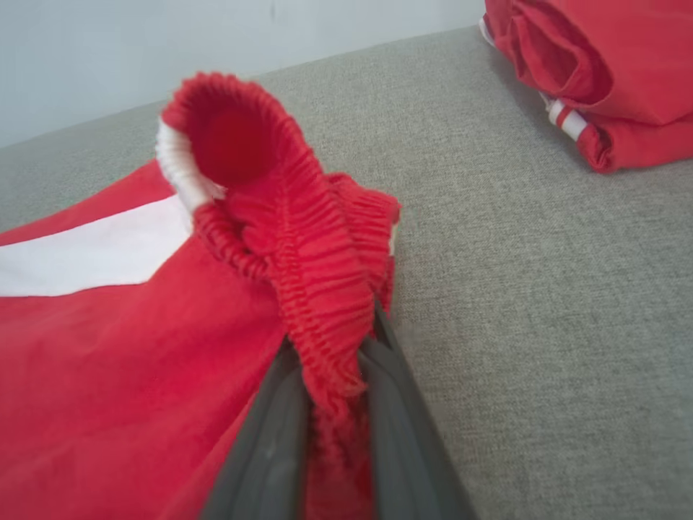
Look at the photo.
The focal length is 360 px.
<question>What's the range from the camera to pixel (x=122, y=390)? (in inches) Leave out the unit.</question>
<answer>5.0</answer>
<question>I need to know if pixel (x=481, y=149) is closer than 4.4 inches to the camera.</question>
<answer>no</answer>
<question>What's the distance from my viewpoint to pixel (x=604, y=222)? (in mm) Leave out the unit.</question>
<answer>139</answer>
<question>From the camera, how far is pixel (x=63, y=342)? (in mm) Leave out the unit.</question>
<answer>138</answer>
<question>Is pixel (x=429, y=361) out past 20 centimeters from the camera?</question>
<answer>no</answer>
